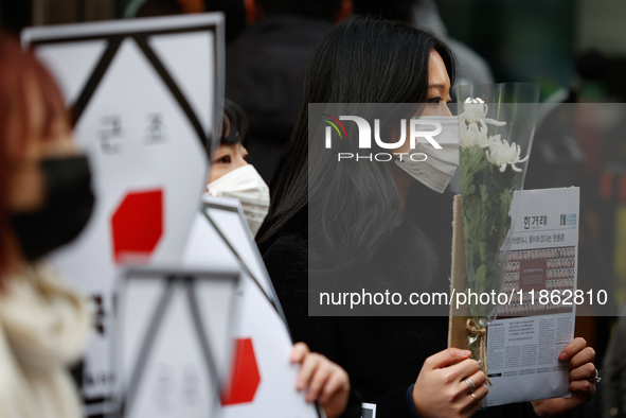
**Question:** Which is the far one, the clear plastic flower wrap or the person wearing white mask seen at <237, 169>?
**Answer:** the person wearing white mask

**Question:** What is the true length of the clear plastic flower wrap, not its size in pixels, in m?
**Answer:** 0.4 m

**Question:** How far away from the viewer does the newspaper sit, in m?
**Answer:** 1.4 m

